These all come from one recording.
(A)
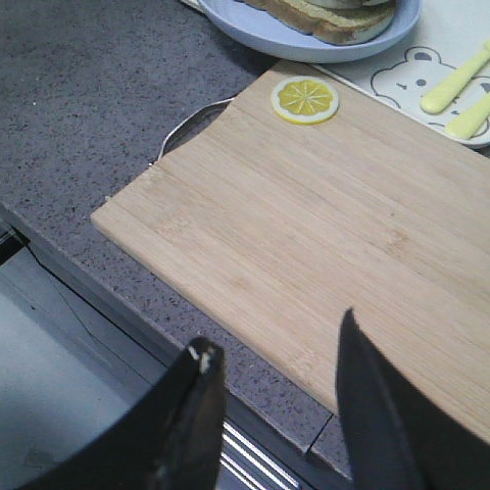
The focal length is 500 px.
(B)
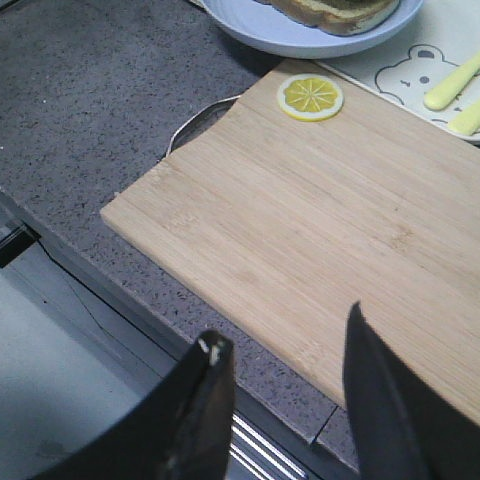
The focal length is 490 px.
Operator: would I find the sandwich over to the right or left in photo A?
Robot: right
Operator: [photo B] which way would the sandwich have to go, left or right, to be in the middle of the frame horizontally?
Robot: left
